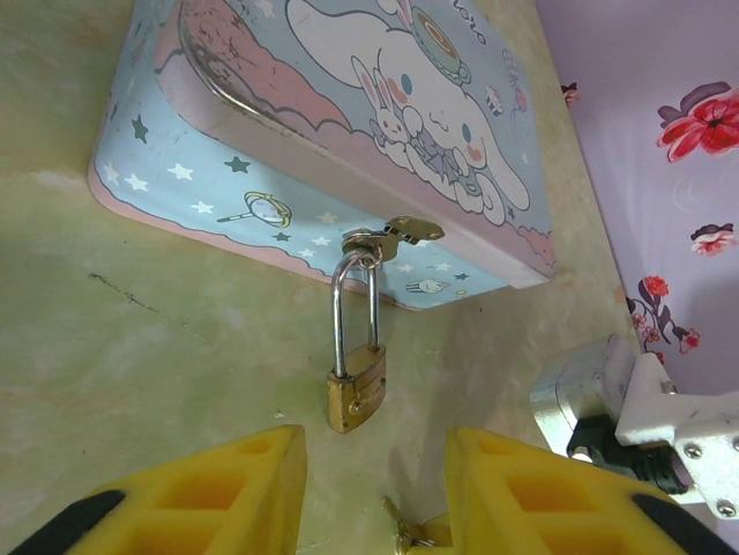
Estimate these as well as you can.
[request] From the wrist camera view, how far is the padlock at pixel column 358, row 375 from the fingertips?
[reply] 7.7 cm
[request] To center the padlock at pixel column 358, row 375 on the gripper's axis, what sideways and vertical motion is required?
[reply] 0.7 cm to the left and 4.4 cm down
